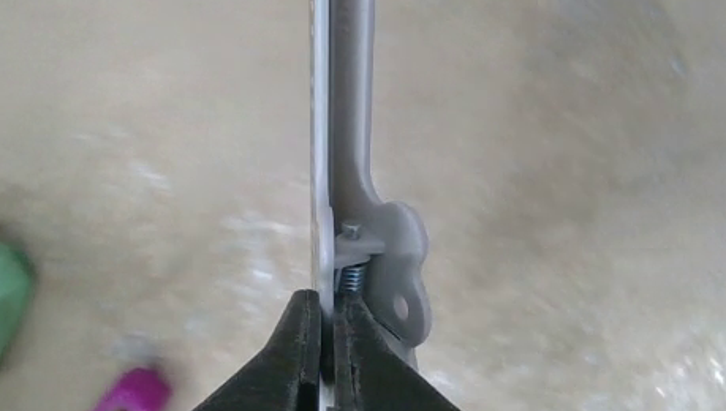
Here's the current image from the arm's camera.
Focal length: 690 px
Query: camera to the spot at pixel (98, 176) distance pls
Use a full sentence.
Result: From where the picture was taken, the spot at pixel (98, 176) is about 29.0 cm away.
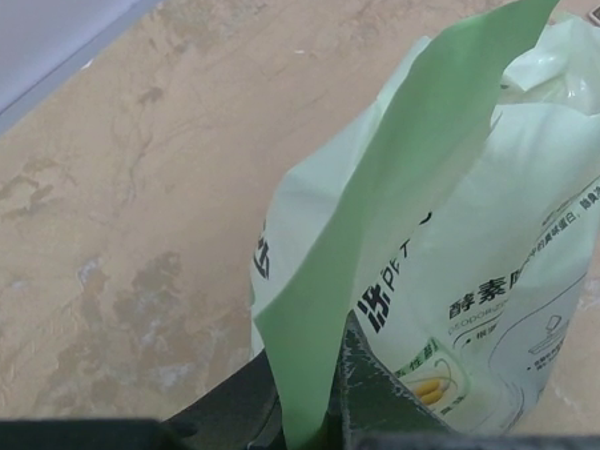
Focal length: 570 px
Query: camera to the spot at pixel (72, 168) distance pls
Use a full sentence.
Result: From where the picture was taken, the spot at pixel (72, 168) is about 46.6 cm away.
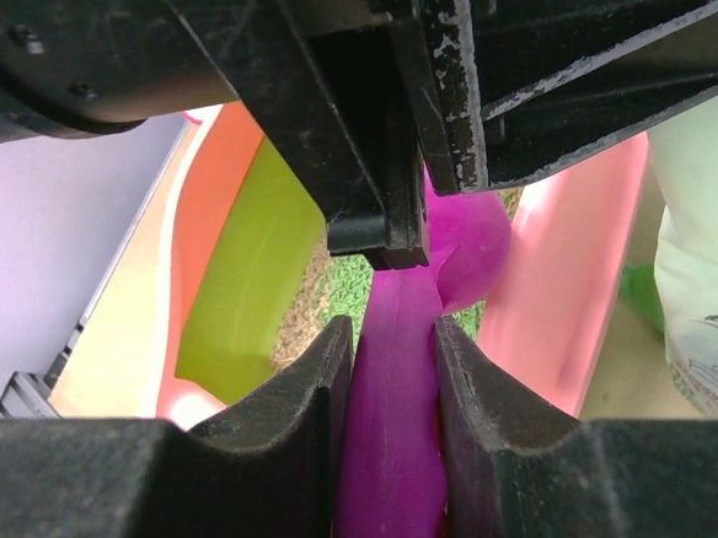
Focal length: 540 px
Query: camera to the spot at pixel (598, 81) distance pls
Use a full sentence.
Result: From where the picture was taken, the spot at pixel (598, 81) is about 9.6 cm away.
